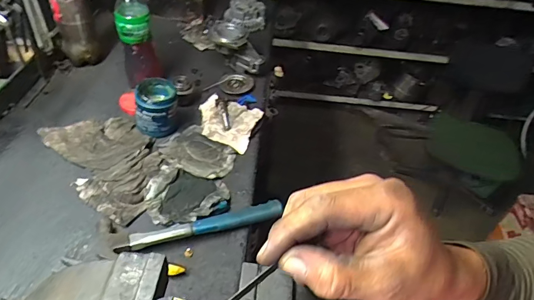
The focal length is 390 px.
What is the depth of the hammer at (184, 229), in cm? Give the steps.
Opposite edges: (108, 245), (283, 209)
True size across the line of sight ≈ 32.7 cm
Size in pixels = √((283 − 108)² + (245 − 209)²) = 179 px
Distance = focal length × true size / size in pixels = 390 × 32.7 / 179 = 71.2 cm
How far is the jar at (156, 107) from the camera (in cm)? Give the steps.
Opposite edges: (156, 77), (156, 138)
True size across the line of sight ≈ 13.6 cm
Size in pixels = 138 − 77 = 61 px
Distance = focal length × true size / size in pixels = 390 × 13.6 / 61 = 87.0 cm
